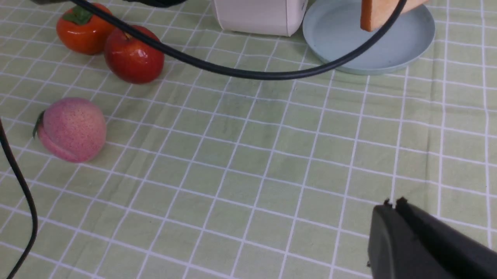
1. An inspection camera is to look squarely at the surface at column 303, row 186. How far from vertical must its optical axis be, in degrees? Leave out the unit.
0
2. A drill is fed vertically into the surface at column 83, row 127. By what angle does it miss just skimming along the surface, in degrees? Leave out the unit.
33
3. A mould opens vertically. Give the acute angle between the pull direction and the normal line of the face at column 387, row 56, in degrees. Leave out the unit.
3
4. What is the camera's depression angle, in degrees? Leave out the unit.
55
